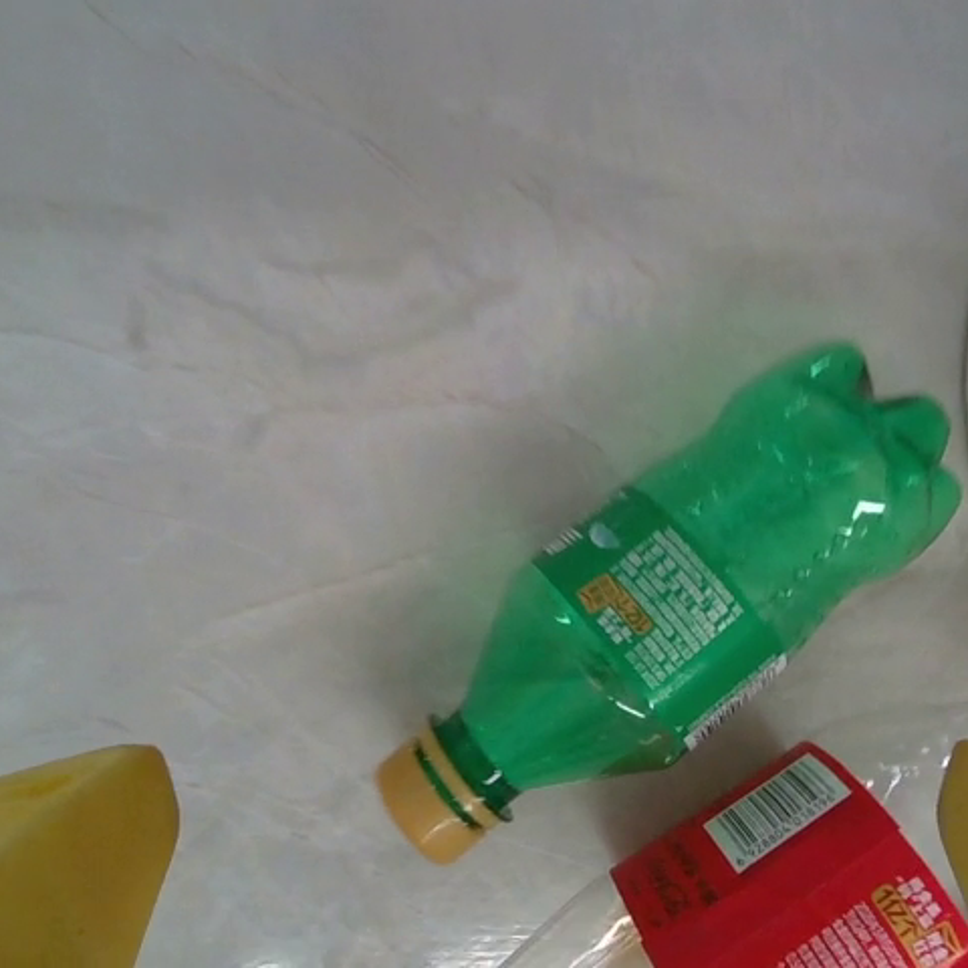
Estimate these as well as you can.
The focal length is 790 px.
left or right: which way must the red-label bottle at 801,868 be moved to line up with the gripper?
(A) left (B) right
A
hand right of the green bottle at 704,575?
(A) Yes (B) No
B
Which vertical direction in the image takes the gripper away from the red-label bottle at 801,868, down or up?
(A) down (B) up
B
